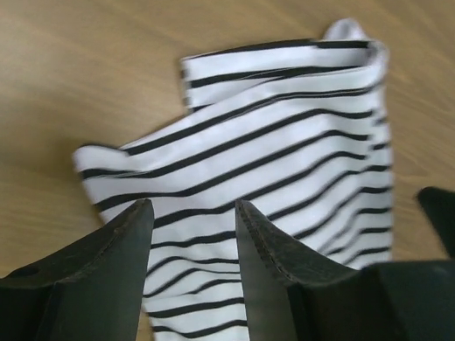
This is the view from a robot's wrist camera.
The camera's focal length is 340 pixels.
Aligning the TCP with the striped cloth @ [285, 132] requires a shift to the right.
Counting only the direction the gripper points, the striped cloth is ahead of the jaw tips by 87 millimeters.
